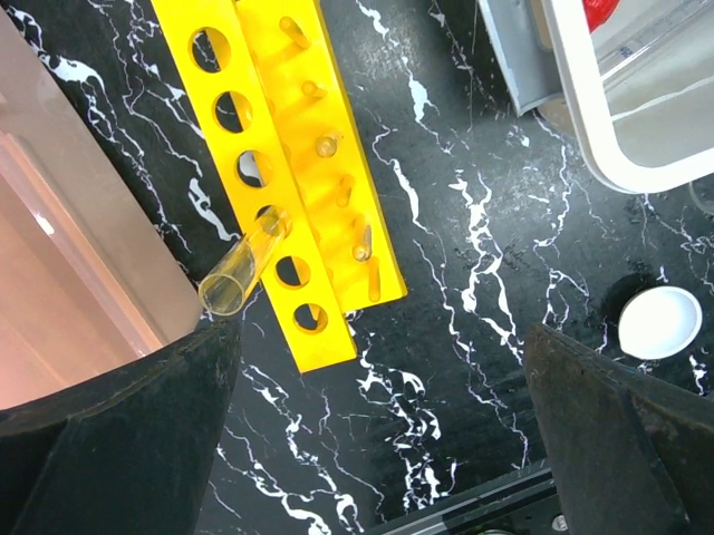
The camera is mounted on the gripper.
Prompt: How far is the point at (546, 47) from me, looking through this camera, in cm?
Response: 20.8 cm

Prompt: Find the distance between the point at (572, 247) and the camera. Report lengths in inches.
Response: 14.7 in

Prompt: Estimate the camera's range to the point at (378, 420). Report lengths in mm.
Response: 434 mm

